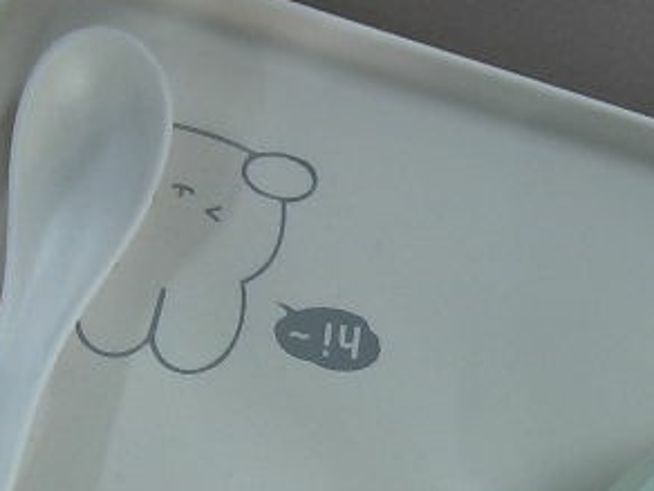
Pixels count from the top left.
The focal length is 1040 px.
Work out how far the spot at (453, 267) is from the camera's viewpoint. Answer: Roughly 11.0 inches.
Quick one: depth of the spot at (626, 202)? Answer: Depth: 11.1 inches.
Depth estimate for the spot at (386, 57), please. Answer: About 10.8 inches from the camera.
